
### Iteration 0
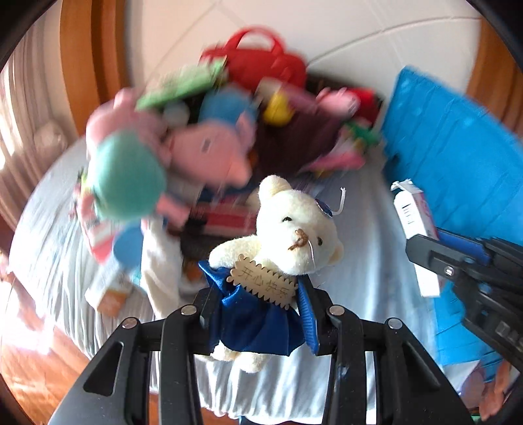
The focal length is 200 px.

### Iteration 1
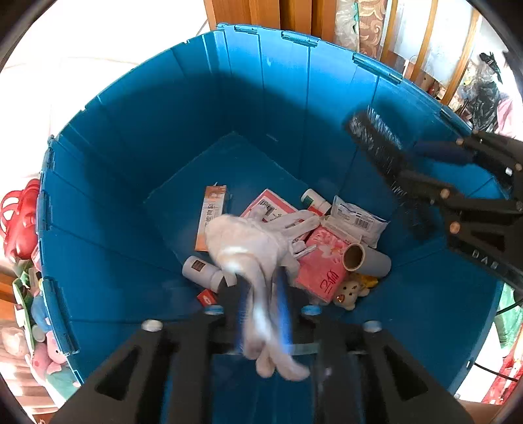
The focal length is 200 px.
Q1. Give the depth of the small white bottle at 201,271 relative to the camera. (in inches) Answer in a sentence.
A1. The small white bottle at 201,271 sits about 14.2 inches away.

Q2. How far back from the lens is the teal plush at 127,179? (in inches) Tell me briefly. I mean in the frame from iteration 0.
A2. Close to 6.0 inches.

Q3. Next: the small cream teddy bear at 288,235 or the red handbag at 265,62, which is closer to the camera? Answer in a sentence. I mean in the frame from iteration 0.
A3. The small cream teddy bear is closest.

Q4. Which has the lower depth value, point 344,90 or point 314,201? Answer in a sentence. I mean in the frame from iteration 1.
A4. It looks like point 344,90 is nearer.

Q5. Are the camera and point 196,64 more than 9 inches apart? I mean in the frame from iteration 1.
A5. yes

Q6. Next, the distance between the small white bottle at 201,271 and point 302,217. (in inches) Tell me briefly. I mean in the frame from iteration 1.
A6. Around 8.5 inches.

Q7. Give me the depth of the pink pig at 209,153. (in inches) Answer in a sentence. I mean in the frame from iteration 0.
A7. It's 9.5 inches away.

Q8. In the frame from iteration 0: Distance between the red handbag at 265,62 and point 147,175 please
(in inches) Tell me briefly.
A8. Around 17.4 inches.

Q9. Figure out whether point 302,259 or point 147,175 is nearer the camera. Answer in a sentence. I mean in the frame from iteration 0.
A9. That's point 302,259.

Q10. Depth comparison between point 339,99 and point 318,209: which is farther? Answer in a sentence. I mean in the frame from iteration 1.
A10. I'd go with point 318,209.

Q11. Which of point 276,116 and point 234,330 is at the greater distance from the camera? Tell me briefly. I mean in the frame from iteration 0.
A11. Point 276,116, I'd say.

